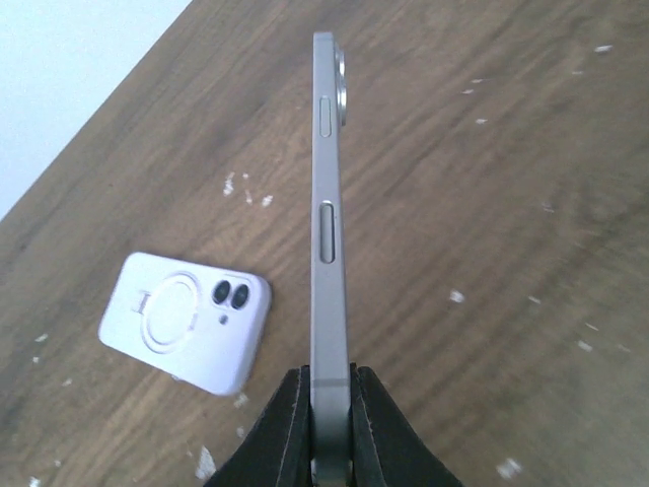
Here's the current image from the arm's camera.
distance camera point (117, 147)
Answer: ~427 mm.
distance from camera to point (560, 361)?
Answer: ~171 mm.
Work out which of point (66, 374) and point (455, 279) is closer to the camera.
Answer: Point (455, 279).
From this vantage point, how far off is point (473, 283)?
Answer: ~201 mm.
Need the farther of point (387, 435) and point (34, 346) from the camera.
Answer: Point (34, 346).
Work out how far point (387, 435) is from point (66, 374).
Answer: ~359 mm.
